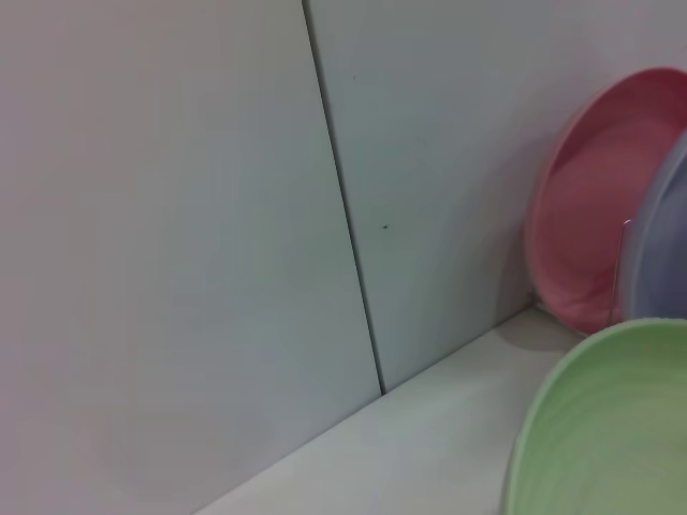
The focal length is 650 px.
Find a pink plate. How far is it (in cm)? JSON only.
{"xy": [586, 236], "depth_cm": 51.4}
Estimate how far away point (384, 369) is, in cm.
49.4
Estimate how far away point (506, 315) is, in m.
0.55
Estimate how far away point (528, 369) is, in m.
0.50
